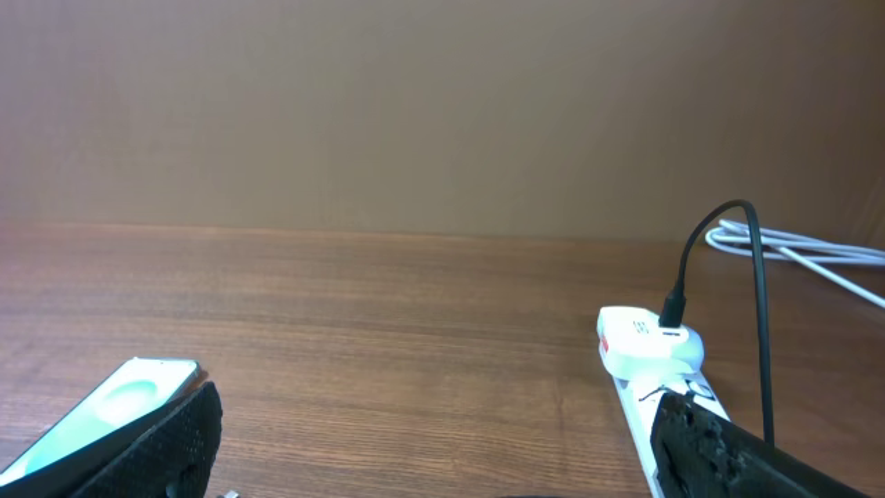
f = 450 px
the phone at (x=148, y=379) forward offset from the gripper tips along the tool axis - 21cm.
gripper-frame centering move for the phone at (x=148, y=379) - Left 23cm, then down 17cm.
